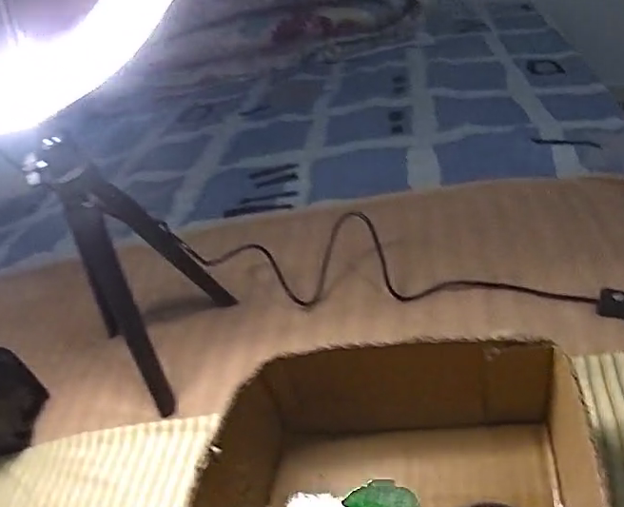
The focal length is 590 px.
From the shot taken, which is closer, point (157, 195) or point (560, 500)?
point (560, 500)

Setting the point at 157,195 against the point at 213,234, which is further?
the point at 157,195

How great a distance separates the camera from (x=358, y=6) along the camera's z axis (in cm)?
102.0

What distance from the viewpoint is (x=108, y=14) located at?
0.980 feet

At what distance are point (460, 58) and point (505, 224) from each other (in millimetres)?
591

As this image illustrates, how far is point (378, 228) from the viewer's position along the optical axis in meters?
0.510

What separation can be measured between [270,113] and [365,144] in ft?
0.790

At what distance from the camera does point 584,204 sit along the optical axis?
18.84 inches

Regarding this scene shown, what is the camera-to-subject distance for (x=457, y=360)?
0.287m

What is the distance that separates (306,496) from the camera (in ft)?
0.958

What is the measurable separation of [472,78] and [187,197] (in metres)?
0.465

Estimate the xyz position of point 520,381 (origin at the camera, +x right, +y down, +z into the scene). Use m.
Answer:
(0.107, 0.064, 0.282)

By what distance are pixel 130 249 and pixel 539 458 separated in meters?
0.472

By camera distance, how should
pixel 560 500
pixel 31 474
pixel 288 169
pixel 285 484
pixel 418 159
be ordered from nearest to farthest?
pixel 560 500 < pixel 285 484 < pixel 31 474 < pixel 418 159 < pixel 288 169

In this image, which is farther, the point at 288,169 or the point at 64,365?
the point at 288,169

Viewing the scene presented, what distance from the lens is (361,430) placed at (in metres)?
0.319

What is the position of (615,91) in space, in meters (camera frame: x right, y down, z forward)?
(0.817, -0.495, 1.447)

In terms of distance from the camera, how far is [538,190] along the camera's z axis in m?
0.508

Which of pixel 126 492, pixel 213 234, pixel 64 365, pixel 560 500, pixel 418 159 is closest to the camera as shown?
pixel 560 500

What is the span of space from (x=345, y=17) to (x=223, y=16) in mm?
228

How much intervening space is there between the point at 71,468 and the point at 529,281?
35.3 cm

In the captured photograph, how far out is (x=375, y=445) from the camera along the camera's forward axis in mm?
309

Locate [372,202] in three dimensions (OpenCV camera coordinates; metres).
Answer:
(0.056, -0.049, 0.552)
